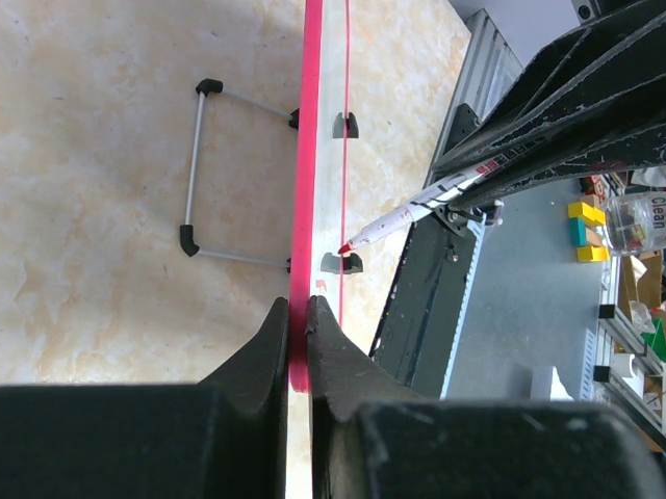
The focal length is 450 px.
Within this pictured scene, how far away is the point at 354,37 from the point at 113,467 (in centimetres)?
57.0

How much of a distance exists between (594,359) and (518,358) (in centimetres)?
26.9

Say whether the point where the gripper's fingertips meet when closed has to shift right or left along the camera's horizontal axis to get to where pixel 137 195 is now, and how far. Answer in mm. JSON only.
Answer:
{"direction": "left", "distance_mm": 139}

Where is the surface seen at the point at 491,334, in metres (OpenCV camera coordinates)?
(0.214, 0.115, 0.627)

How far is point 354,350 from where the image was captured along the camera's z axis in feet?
0.324

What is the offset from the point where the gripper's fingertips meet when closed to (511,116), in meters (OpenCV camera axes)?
(0.087, -0.076, 0.049)

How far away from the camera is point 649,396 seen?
95.6 centimetres

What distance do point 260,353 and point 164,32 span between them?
0.365 m

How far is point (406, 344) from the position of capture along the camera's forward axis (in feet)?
1.683

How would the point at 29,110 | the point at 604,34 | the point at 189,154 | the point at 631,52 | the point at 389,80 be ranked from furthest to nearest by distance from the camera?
the point at 389,80, the point at 189,154, the point at 29,110, the point at 604,34, the point at 631,52

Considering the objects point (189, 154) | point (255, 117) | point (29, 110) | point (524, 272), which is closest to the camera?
point (29, 110)

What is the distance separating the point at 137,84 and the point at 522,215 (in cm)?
60.6

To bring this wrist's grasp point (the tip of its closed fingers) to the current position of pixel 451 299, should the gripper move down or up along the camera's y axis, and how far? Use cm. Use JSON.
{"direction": "down", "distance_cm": 4.4}

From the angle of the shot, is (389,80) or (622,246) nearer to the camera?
(389,80)

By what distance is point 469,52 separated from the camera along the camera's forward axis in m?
0.710

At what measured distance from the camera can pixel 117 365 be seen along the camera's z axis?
307 mm

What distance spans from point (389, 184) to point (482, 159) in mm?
353

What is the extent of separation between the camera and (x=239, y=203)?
395 mm

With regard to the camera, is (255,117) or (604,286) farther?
(604,286)

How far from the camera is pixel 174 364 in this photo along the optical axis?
0.335 metres

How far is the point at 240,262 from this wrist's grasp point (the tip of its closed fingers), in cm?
24.9

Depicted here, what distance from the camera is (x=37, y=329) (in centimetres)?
27.8

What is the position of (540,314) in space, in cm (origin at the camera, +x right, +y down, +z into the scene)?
(32.4, 10.2, 72.9)

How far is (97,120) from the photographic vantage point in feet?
1.055

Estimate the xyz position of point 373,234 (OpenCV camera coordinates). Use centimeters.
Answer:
(1.7, -0.7, 19.7)

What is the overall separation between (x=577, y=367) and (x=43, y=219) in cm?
81.4

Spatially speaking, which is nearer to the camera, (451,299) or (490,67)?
(451,299)
